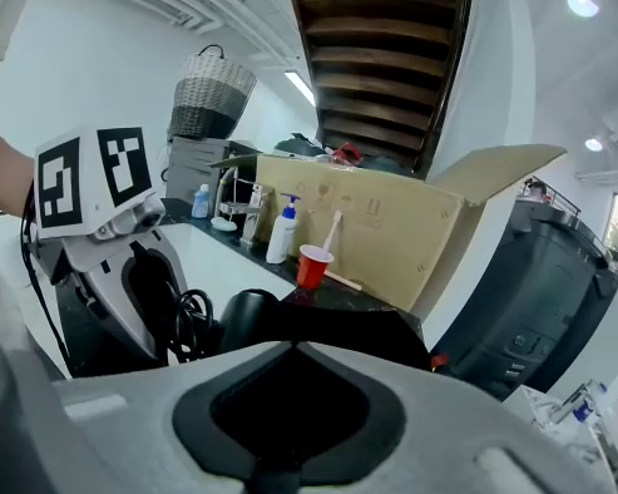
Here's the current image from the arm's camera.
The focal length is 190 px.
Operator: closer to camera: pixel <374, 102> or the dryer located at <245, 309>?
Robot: dryer located at <245, 309>
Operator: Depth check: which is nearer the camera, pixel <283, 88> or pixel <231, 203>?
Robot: pixel <231, 203>
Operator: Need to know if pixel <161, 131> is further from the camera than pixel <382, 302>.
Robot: yes
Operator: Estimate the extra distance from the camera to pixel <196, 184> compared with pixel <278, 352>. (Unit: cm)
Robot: 73
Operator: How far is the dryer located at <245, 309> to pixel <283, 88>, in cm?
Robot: 351
